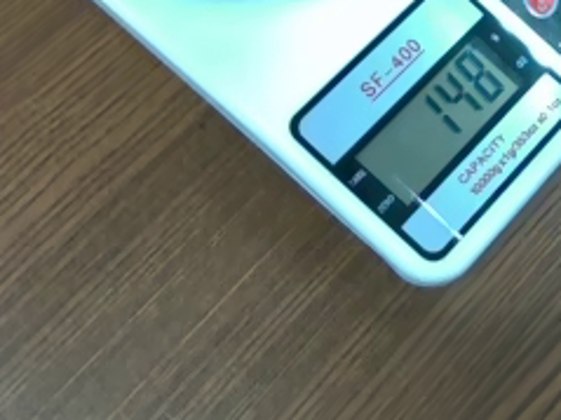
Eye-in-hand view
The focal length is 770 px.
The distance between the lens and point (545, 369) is 20.4cm.
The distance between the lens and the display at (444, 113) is 20.9cm.
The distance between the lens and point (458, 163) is 20.6cm.
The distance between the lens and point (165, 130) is 23.6cm.
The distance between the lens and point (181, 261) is 22.4cm.
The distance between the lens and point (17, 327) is 22.3cm.
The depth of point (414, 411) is 20.5cm.
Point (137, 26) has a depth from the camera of 22.5cm.
